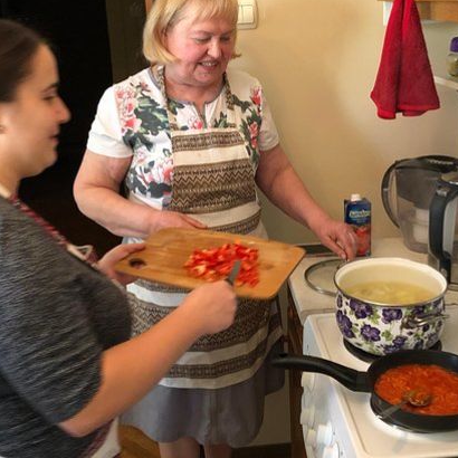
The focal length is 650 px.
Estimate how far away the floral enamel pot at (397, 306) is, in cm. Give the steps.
Edge pixels: (335, 307), (445, 307)
Physical size ~ 19.8 cm
Size in the image = 445 - 335 = 110 px
Distance from the camera = focal length * physical size / size in the image = 650 * 19.8 / 110 = 117.0 cm
